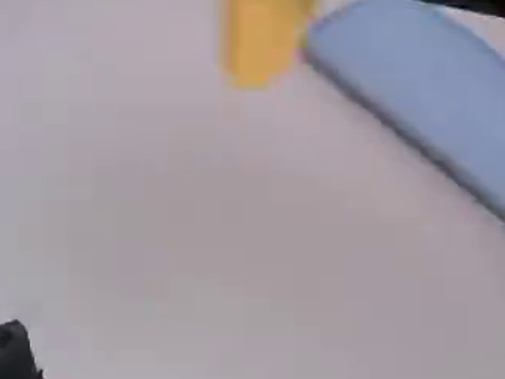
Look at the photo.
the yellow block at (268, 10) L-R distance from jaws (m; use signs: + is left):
+0.020
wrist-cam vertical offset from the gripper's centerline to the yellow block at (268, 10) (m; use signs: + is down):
-0.024
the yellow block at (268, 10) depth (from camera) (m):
0.183
